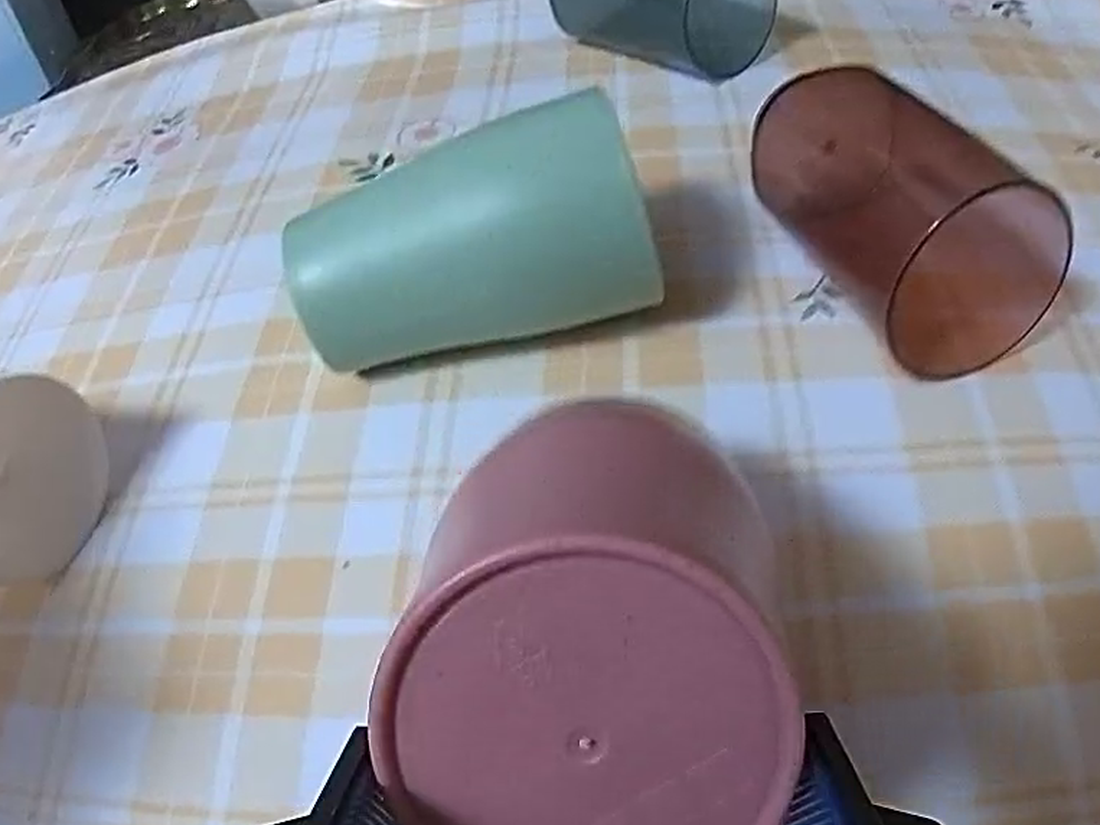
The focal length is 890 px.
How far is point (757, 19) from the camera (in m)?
0.358
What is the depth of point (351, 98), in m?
0.398
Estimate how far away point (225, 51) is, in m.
0.457
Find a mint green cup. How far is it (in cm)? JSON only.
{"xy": [515, 228], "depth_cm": 23.5}
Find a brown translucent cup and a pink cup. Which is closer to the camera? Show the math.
Brown translucent cup: at (924, 222), depth: about 20.8 cm
Pink cup: at (587, 730), depth: about 10.4 cm
Depths: 10.4 < 20.8
Closer: pink cup
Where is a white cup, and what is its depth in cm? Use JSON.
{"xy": [3, 463], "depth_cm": 22.5}
